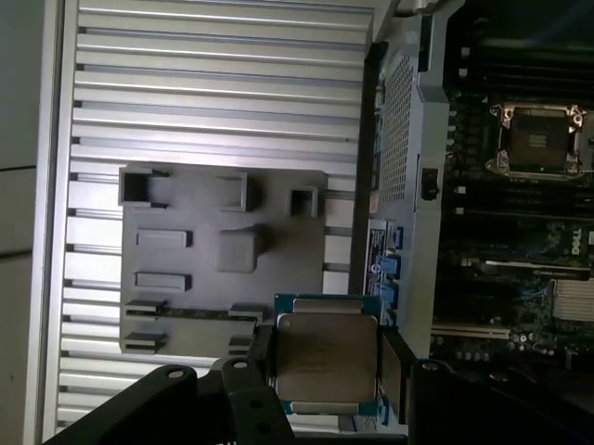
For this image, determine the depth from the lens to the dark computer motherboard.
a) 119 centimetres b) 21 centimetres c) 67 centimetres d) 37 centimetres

d) 37 centimetres

